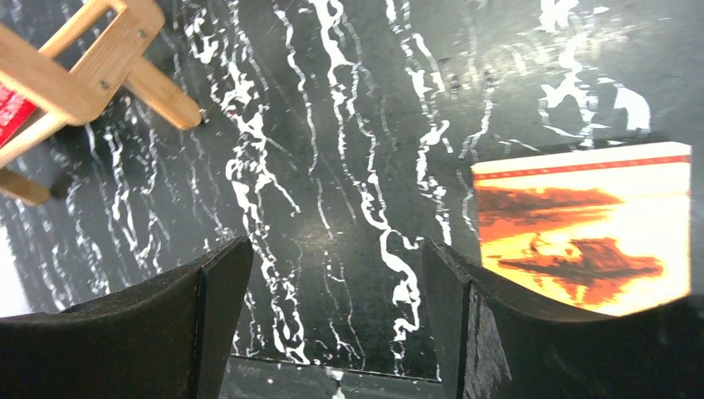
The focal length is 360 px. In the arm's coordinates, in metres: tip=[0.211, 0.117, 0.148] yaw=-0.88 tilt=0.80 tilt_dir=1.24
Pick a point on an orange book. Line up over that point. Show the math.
Orange book: at (585, 211)
Where the gripper would land: (426, 190)
Offset right in the image ~ 0.100 m
Offset up in the image ~ -0.001 m
Image right, in the arm's axes = (cos(yaw), sin(yaw)) = (cos(-0.88), sin(-0.88)) = (0.637, -0.771)
Image up, in the arm's axes = (-sin(yaw), cos(yaw)) = (0.771, 0.637)
Move = offset right * image right + offset up * image up = 0.100 * (0.637, -0.771) + (-0.001) * (0.771, 0.637) = (0.063, -0.078) m
Goal = tip + move = (0.211, 0.117) + (0.063, -0.078) = (0.274, 0.039) m
Length of the move = sqrt(0.063**2 + (-0.078)**2) = 0.100 m
Already lined up (within 0.02 m)? 0.100 >= 0.02, so no
